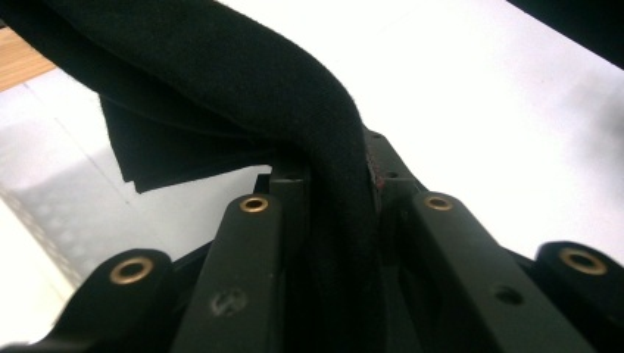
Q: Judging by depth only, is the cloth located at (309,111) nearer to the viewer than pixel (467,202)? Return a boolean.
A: True
